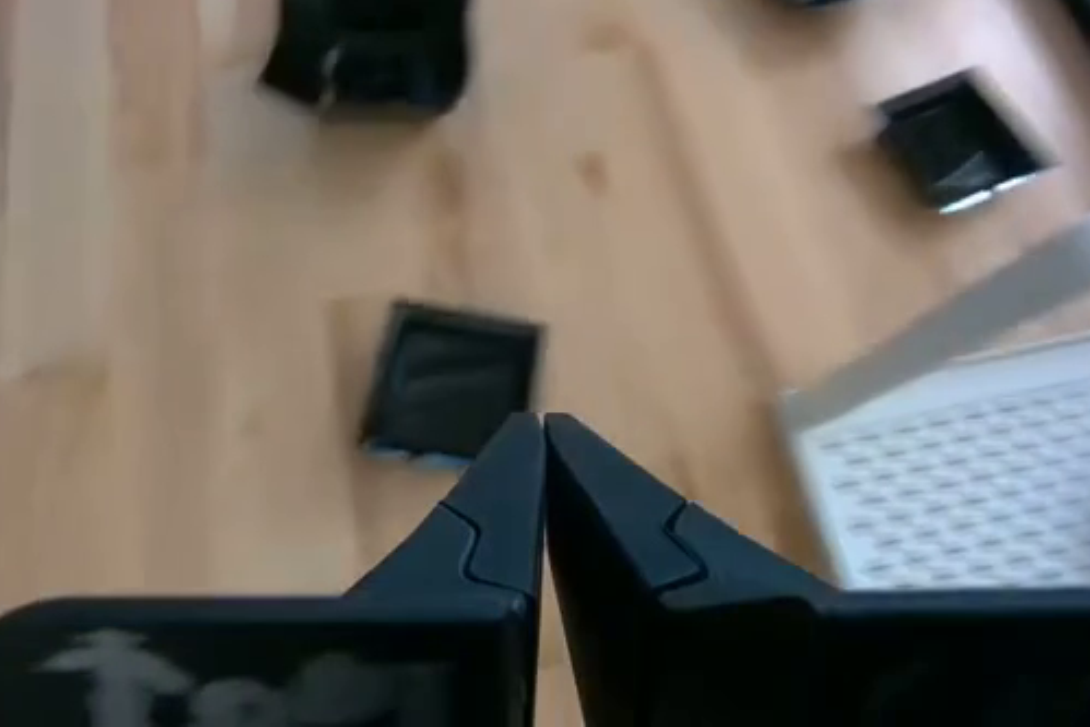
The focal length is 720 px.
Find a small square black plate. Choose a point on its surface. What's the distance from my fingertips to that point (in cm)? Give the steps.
Where the fingertips would meet: pixel (559, 452), depth ≈ 10.9 cm
Small square black plate: pixel (457, 359), depth ≈ 28.1 cm
Ahead = object depth - fingertip depth = 28.1 - 10.9 = 17.2 cm
Right of the fingertips ≈ -2.3 cm
Down from the fingertips ≈ -0.7 cm
Straight-line distance = √(ahead² + right² + down²) = √(17.2² + (-2.3)² + (-0.7)²) = 17.4 cm
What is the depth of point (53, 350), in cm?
28.3
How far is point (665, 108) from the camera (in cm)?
34.0
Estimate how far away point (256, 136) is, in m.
0.32
